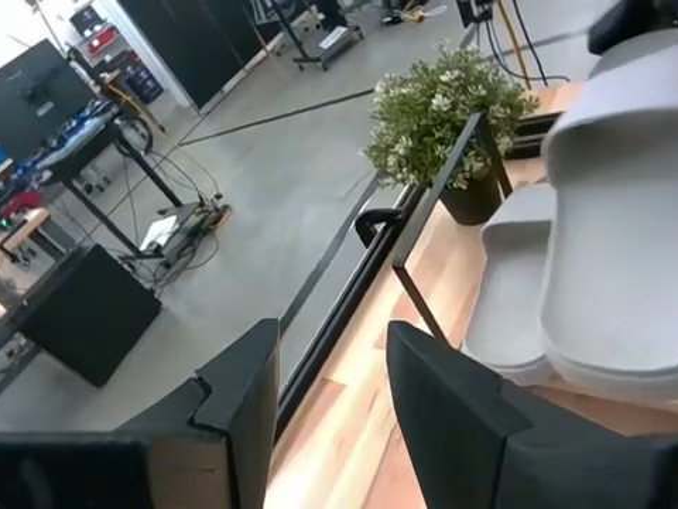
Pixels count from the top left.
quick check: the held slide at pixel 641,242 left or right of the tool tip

right

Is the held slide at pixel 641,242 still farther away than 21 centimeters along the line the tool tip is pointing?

no

